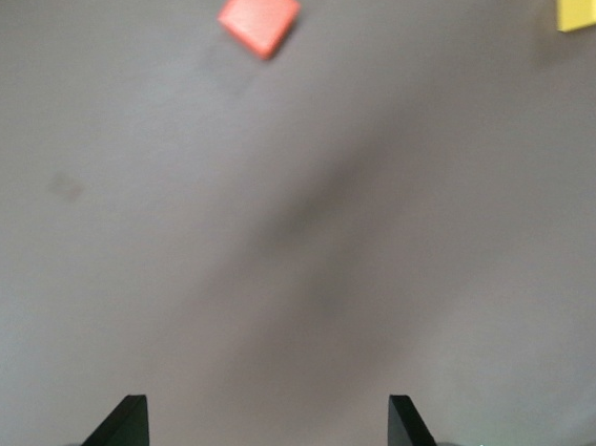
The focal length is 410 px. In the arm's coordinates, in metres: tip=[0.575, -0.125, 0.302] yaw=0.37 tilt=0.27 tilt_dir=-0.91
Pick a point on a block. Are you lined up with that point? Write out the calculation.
Block: at (258, 18)
Going straight down, the gripper lands at: (263, 213)
Gap right in the picture ≈ 0.005 m
Gap up in the picture ≈ 0.184 m
Picture right, in the arm's axes = (cos(yaw), sin(yaw)) = (cos(0.37), sin(0.37)) = (0.932, 0.362)
Picture up, in the arm's axes = (-sin(yaw), cos(yaw)) = (-0.362, 0.932)
Move = gap right * picture right + gap up * picture up = 0.005 * (0.932, 0.362) + 0.184 * (-0.362, 0.932) = (-0.062, 0.173) m
Goal = tip + move = (0.575, -0.125) + (-0.062, 0.173) = (0.513, 0.048) m
Distance to move = sqrt((-0.062)^2 + 0.173^2) = 0.184 m
Lined up (within 0.02 m)? 0.184 >= 0.02, so no
